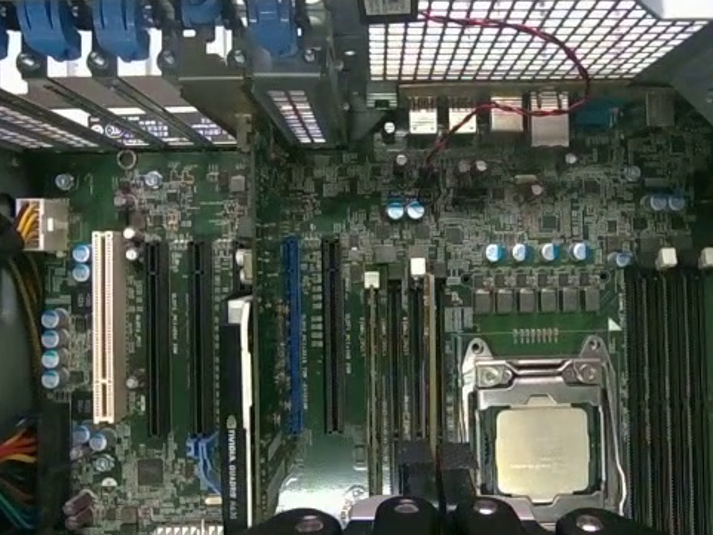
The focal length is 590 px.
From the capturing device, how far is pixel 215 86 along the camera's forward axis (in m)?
0.18

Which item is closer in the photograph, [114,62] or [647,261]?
[114,62]

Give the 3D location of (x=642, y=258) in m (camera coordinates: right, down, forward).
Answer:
(0.130, -0.004, 0.257)

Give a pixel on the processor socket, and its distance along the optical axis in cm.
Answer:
[541, 449], 26.9 cm

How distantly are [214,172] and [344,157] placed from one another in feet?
0.20

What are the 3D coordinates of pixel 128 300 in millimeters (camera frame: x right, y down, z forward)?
(-106, 15, 282)

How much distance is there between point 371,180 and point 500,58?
8.9cm

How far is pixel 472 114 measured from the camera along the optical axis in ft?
0.85

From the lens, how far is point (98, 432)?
0.915ft

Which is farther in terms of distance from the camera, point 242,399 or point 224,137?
point 224,137

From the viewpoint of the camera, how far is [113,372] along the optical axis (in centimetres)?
26.9

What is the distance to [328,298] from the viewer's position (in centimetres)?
27.3

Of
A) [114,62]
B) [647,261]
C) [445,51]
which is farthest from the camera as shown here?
[647,261]

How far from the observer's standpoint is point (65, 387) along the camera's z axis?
28.2 centimetres

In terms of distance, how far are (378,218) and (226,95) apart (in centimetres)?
11.0

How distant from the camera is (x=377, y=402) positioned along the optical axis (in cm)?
27.7

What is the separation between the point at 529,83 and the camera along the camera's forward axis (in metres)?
0.24

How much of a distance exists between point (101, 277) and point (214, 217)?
2.20 inches
